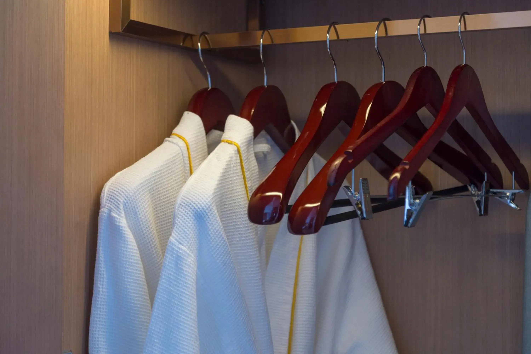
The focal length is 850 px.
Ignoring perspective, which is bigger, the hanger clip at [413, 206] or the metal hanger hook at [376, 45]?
the metal hanger hook
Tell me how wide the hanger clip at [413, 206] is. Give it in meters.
about 0.03 meters
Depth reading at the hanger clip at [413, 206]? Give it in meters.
about 1.22 meters
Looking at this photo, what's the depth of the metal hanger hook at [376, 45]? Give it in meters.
about 1.23 meters
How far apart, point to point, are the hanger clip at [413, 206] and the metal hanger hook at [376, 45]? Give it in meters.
about 0.24 meters
